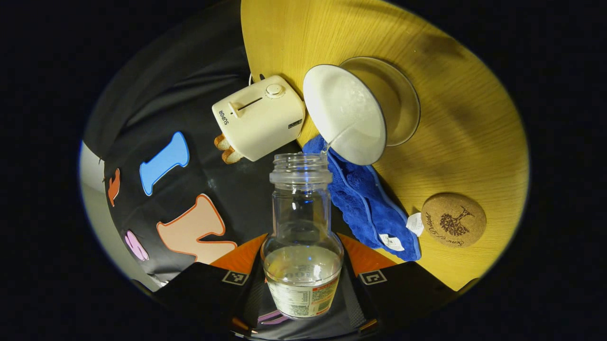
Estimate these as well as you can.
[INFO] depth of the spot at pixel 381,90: 10 centimeters
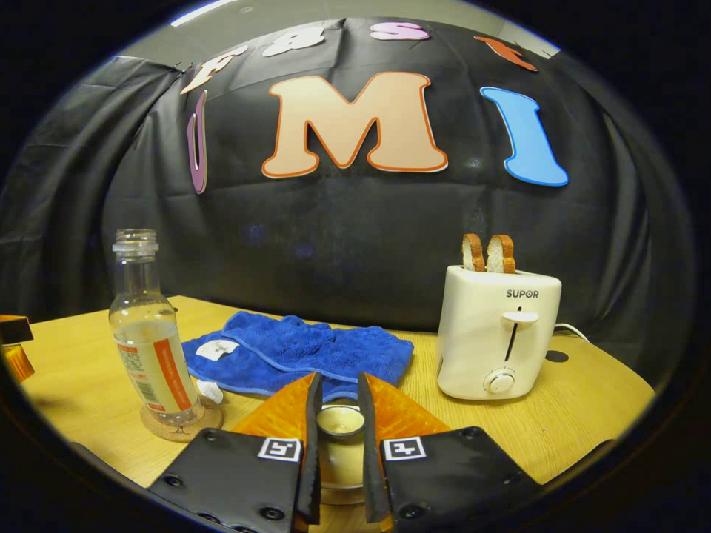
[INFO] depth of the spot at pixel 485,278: 22 centimeters
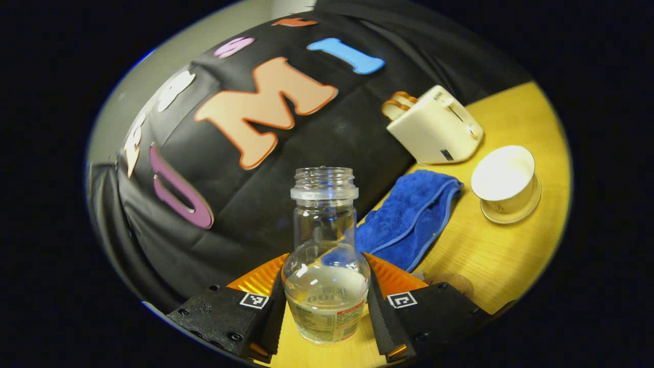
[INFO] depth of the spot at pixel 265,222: 43 centimeters
